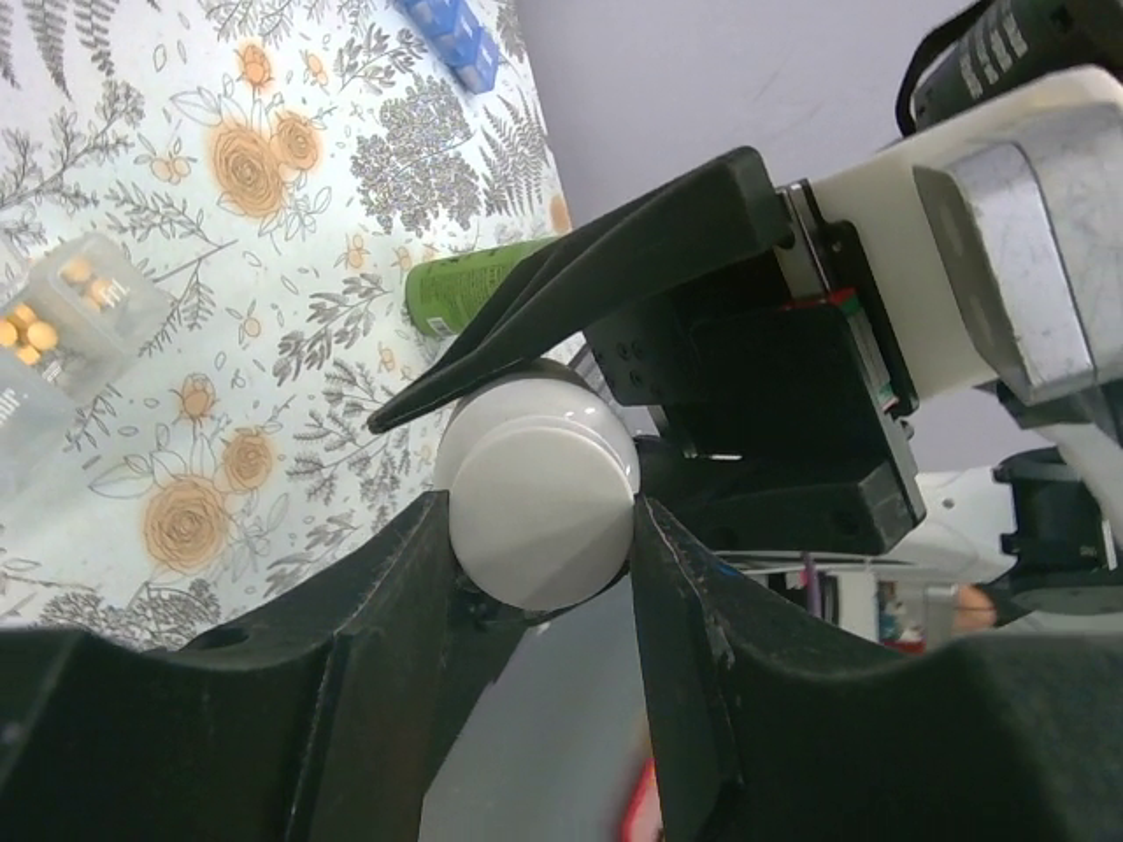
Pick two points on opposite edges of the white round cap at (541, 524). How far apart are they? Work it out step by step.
Physical size ~ 4.1 cm
Edges: (541, 416), (541, 609)
Size in pixels = 609 - 416 = 193 px
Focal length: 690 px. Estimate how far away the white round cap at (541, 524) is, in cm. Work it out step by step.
Depth = focal length * physical size / size in pixels = 690 * 4.1 / 193 = 14.7 cm
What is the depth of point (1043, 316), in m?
0.10
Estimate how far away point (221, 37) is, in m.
0.32
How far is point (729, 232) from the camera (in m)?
0.14
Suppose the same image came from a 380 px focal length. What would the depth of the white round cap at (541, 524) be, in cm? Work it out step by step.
Depth = focal length * physical size / size in pixels = 380 * 4.1 / 193 = 8.1 cm
